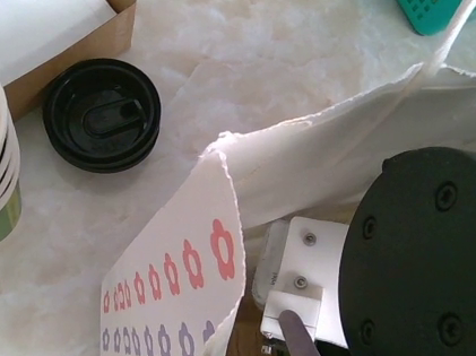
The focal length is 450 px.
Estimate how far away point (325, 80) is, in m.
0.448
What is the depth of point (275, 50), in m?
0.442
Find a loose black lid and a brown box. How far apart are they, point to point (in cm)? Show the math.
Loose black lid: at (101, 115), depth ~ 35.7 cm
Brown box: at (68, 14), depth ~ 36.1 cm
Offset in the image plane ~ 8.9 cm
Depth offset = 36.1 - 35.7 = 0.4 cm
Straight-line distance = sqrt(offset in the image plane**2 + depth offset**2) = sqrt(8.9**2 + 0.4**2) = 8.9 cm
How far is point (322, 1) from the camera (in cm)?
47.3
